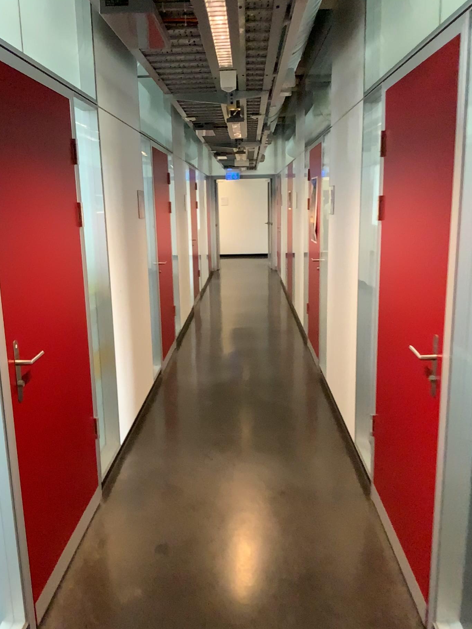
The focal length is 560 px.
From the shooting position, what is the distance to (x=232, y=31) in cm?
239

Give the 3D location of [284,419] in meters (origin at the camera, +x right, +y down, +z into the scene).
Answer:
(0.36, 0.78, 4.15)

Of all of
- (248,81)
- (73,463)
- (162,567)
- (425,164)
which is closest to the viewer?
(425,164)

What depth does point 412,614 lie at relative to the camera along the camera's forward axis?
2190mm

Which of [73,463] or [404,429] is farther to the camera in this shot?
[73,463]

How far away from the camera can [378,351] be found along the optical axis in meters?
2.71

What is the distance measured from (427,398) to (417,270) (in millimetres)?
497

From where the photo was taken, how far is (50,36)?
302cm

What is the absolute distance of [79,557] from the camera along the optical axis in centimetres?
259

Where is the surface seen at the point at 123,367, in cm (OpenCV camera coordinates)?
(-74, 35, 364)

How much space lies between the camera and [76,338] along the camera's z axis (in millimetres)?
2714

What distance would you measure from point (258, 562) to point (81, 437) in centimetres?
105

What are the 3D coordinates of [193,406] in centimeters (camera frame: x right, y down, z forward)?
(-34, 73, 442)

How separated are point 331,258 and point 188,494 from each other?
7.40 ft

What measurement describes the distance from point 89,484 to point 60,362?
0.80 m

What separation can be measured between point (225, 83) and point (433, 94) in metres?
1.80

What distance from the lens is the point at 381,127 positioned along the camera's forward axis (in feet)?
9.05

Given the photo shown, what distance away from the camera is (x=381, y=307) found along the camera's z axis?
2673 millimetres

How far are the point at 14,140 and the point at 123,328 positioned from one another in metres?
1.81

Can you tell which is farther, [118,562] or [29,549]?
[118,562]

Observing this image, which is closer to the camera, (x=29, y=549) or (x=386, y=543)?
(x=29, y=549)

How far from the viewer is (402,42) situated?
2958mm

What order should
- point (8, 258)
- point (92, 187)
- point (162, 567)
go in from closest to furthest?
point (8, 258), point (162, 567), point (92, 187)
